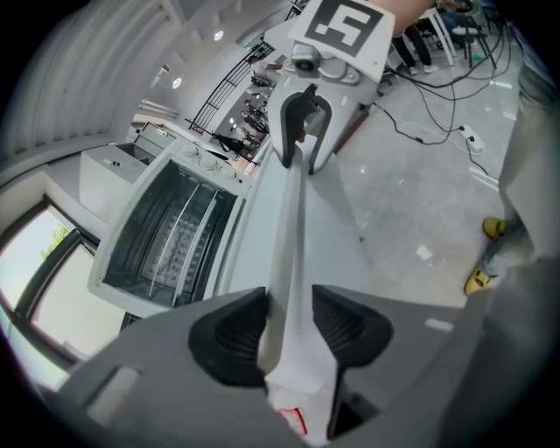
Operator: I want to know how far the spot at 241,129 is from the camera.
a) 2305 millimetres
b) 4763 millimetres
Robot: b
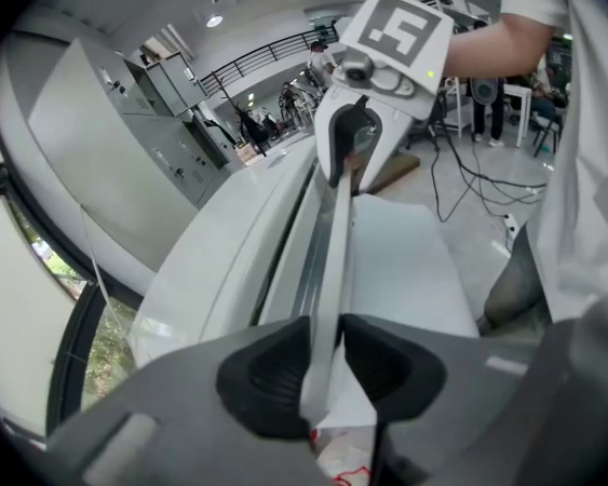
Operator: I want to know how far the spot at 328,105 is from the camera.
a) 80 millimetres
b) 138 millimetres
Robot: b
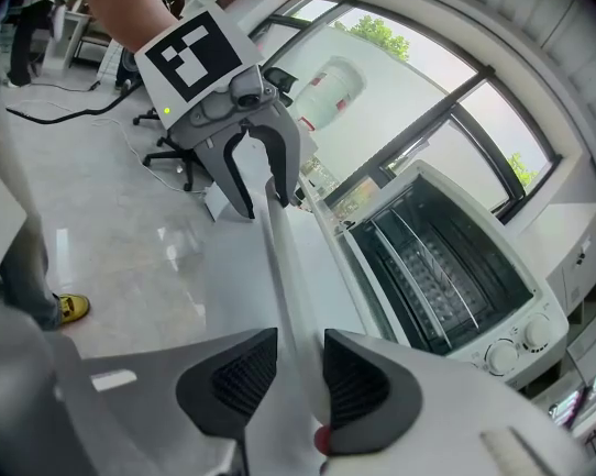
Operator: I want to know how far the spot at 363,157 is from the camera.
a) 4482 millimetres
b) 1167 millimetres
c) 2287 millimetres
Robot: b
